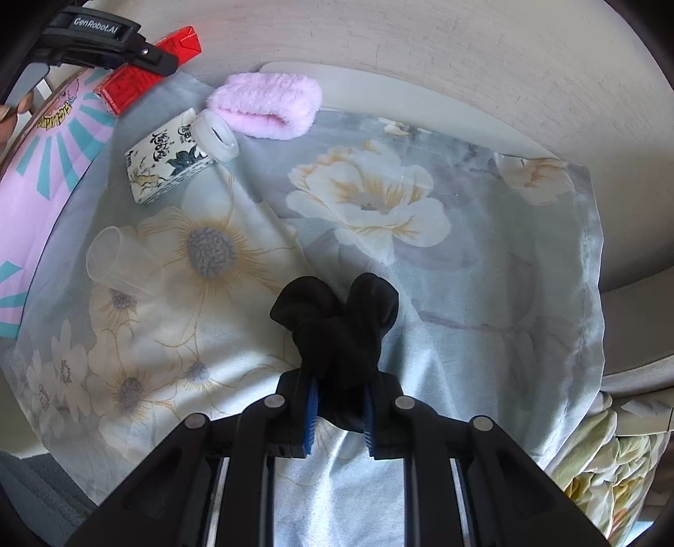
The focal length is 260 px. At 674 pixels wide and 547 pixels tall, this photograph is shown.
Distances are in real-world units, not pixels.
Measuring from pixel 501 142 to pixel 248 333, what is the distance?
236 mm

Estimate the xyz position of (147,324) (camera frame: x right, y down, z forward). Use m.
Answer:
(-0.114, 0.023, 0.123)

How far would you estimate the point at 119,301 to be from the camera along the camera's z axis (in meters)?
0.125

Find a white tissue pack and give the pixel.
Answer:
(169, 164)

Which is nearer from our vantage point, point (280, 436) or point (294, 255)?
point (280, 436)

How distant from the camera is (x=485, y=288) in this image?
13.8 cm

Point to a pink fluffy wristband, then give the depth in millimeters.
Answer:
(266, 105), 140 millimeters

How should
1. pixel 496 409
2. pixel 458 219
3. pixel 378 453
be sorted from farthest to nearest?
pixel 458 219
pixel 496 409
pixel 378 453

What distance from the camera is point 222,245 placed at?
0.139 meters

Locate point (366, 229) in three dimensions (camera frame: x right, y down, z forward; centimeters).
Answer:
(1.7, -3.2, 14.5)

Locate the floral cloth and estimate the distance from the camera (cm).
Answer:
[464,295], 13.6 cm

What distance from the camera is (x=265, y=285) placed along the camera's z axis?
0.440 feet

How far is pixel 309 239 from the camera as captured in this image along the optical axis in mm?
142

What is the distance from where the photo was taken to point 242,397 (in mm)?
116

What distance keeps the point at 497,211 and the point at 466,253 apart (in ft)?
0.167

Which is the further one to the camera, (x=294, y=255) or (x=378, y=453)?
(x=294, y=255)

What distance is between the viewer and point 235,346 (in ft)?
0.403

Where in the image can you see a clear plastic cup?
(122, 265)

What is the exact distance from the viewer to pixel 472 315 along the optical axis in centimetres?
13.3

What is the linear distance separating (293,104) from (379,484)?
0.771 ft

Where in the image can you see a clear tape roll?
(217, 135)

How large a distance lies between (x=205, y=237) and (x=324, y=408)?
117mm
